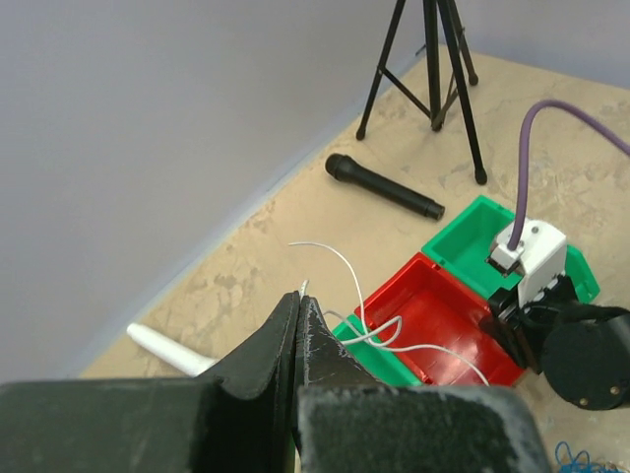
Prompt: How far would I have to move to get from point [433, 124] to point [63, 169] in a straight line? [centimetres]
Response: 59.6 centimetres

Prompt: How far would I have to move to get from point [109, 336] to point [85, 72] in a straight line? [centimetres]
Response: 44.1 centimetres

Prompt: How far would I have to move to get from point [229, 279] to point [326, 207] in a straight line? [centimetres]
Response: 21.4 centimetres

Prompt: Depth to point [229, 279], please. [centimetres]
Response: 67.2 centimetres

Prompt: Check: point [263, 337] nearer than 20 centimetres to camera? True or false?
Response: true

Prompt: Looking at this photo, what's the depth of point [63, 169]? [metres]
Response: 0.528 metres

